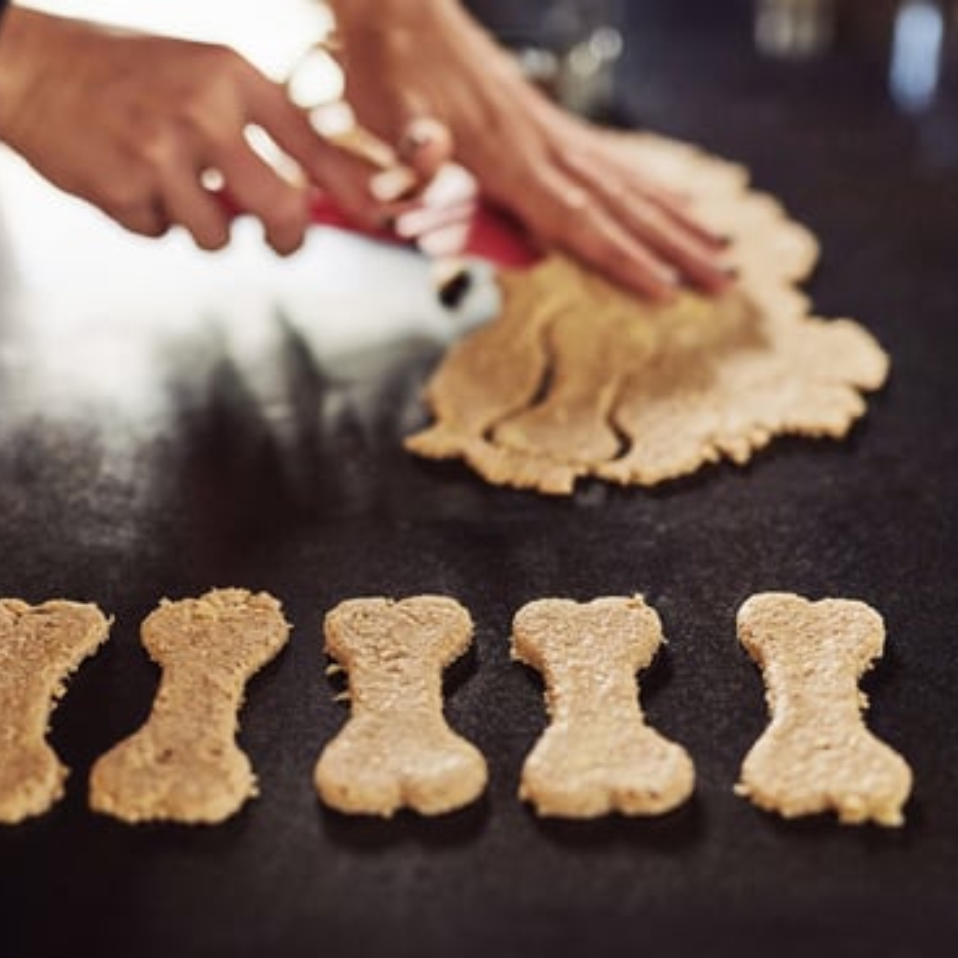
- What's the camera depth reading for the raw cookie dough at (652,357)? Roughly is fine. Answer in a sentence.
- The camera is separated from the raw cookie dough at (652,357) by 123 cm.
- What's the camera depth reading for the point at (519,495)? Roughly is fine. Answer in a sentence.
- The camera is separated from the point at (519,495) by 114 cm.
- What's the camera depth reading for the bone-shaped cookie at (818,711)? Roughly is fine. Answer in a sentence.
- The camera is separated from the bone-shaped cookie at (818,711) by 100 cm.
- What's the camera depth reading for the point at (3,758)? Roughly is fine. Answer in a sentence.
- The camera is separated from the point at (3,758) by 99 cm.
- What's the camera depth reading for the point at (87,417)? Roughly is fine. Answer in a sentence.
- The camera is separated from the point at (87,417) by 120 cm.
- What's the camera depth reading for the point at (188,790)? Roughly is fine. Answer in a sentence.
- The camera is separated from the point at (188,790) by 97 cm.
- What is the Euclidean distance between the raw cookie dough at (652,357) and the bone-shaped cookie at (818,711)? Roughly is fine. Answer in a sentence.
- The straight-line distance between the raw cookie dough at (652,357) and the bone-shaped cookie at (818,711) is 27 cm.
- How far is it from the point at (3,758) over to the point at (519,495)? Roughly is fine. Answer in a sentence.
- From the point at (3,758) to the point at (519,495) it is 25 cm.
